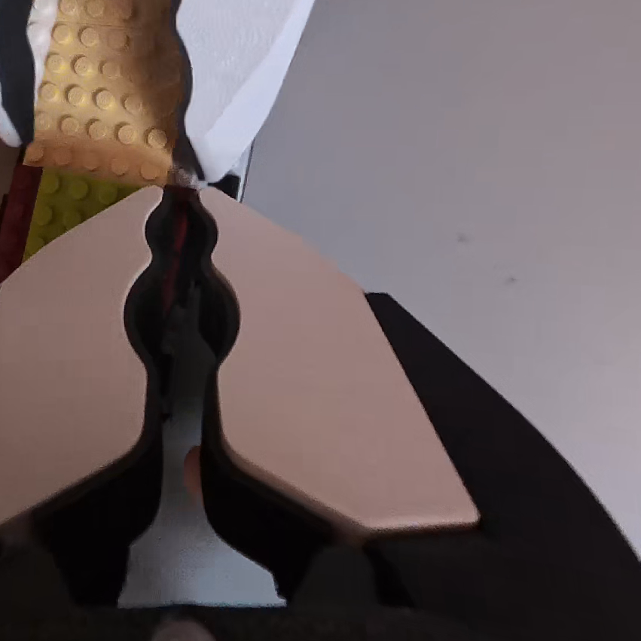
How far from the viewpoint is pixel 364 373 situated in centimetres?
8.6

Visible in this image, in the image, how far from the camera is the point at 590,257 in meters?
0.158

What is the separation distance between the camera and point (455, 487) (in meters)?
0.075

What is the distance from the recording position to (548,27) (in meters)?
0.157

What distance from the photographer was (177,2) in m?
0.100

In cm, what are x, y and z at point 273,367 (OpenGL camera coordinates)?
(-0.7, -0.6, -8.5)

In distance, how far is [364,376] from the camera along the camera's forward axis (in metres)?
0.086

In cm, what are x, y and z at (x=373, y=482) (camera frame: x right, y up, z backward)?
(0.5, -1.7, -7.4)

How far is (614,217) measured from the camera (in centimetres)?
15.8

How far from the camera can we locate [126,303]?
0.090m

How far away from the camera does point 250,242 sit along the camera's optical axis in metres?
0.106
